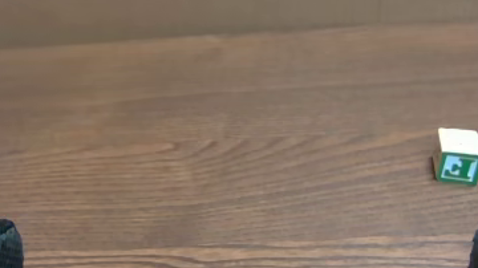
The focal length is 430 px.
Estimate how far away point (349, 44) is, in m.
0.557
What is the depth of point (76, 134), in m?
0.427
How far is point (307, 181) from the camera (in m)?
0.345
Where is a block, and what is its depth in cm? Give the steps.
Pixel: (460, 158)
Opposite edges: (455, 181), (463, 130)
Apparent size = √((463 - 455)² + (181 - 130)²) = 52 px
Real size ≈ 4.0 cm
Distance from the camera = focal length · real size / apparent size = 430 · 4.0 / 52 = 33.1 cm
